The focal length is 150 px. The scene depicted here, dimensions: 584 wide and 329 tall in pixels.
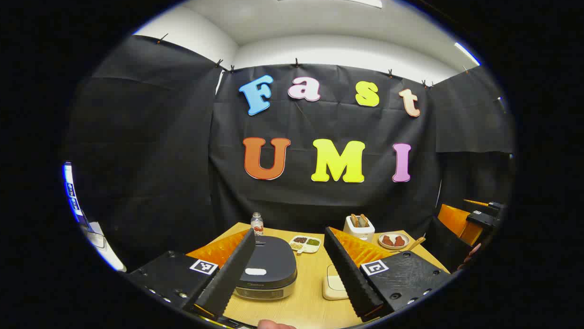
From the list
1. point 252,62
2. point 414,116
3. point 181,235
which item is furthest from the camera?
point 252,62

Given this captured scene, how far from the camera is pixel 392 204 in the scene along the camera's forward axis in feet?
2.614

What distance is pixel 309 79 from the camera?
0.927 meters

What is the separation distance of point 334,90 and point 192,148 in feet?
3.413

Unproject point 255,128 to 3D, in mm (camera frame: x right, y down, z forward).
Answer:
(-247, -276, 962)

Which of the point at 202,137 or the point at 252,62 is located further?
the point at 252,62

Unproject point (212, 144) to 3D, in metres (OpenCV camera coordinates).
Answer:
(-0.553, -0.157, 0.939)

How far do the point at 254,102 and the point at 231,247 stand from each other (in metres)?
1.061

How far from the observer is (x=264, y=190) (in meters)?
0.935

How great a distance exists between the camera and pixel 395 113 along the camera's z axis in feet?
2.713

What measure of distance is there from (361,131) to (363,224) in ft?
2.110

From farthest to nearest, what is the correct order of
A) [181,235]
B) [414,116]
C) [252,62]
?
[252,62]
[414,116]
[181,235]

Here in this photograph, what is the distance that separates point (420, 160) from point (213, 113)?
1.514 m

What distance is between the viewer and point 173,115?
642 mm

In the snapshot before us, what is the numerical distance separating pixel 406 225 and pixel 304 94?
1.252 metres

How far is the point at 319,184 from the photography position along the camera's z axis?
914 millimetres

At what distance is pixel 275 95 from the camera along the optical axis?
3.147 feet

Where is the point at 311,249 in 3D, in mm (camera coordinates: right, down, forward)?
(89, 451, 601)

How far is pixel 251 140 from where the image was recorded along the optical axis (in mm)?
963

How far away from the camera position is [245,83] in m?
0.964

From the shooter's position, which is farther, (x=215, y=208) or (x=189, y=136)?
(x=215, y=208)

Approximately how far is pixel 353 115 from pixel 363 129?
0.123 metres
